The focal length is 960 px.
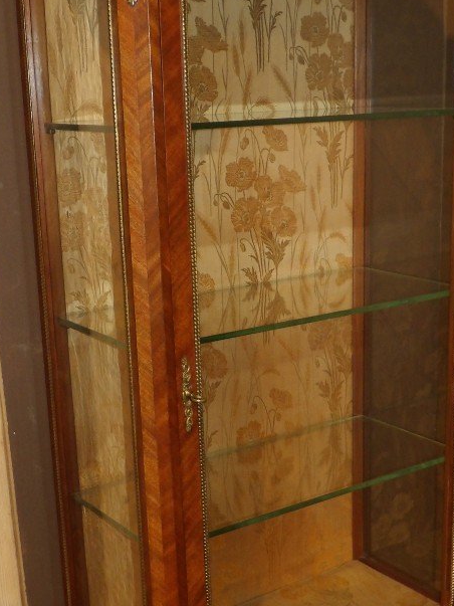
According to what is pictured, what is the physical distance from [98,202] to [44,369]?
395 millimetres

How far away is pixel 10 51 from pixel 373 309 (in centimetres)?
83

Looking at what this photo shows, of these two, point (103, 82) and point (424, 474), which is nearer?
point (103, 82)

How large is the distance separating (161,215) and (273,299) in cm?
44

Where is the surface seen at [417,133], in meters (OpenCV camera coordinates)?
(0.36, -0.32, 1.84)

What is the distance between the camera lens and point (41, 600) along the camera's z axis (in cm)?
191

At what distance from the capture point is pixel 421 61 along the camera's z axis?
180cm

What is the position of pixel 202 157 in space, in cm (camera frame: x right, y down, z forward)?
(-4, -24, 160)

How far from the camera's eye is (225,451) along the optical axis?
1718 mm

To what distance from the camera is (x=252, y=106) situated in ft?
5.51

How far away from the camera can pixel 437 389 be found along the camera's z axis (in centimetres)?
193

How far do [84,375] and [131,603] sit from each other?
418mm

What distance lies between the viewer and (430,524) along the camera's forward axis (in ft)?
6.49

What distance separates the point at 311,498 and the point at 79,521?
45 cm

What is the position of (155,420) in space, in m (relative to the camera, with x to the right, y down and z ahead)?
(-0.11, 0.18, 1.50)

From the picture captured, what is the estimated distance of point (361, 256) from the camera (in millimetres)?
1908

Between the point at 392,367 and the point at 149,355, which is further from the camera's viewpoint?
the point at 392,367

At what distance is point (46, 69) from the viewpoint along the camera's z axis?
5.51 feet

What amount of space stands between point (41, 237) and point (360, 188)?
0.63 metres

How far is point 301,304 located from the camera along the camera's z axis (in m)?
1.84

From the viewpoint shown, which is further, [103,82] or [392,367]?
[392,367]
